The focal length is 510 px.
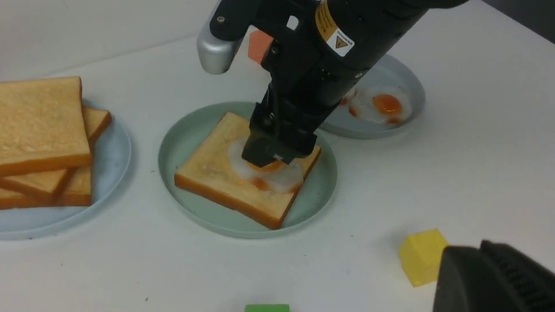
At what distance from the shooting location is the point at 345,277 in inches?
19.15

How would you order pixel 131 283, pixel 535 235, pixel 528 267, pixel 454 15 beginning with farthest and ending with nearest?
pixel 454 15, pixel 535 235, pixel 131 283, pixel 528 267

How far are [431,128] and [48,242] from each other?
0.471 meters

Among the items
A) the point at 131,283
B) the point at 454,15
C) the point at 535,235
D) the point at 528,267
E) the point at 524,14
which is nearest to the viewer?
the point at 528,267

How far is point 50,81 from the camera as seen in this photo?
543 mm

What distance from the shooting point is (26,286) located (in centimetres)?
42.9

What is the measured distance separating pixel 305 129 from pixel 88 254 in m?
0.224

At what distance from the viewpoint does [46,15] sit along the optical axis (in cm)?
57.3

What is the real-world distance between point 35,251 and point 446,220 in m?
0.410

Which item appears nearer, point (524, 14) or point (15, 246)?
point (15, 246)

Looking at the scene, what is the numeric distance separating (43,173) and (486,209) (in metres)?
0.464

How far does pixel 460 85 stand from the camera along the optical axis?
2.450 ft

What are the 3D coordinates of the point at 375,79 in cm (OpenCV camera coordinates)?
(13.4, -10.4, 70.5)

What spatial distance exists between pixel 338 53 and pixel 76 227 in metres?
0.287

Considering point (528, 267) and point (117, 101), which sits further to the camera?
point (117, 101)

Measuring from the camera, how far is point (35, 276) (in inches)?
17.17

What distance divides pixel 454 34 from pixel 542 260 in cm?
44.5

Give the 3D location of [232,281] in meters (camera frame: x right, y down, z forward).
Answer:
(-0.041, 0.113, 0.463)

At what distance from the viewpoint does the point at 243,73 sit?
0.688m

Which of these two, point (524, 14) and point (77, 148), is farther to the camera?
point (524, 14)

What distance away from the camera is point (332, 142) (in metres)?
0.629

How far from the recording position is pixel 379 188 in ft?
1.911

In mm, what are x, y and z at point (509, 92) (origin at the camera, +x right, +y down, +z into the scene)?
(335, -92, 746)
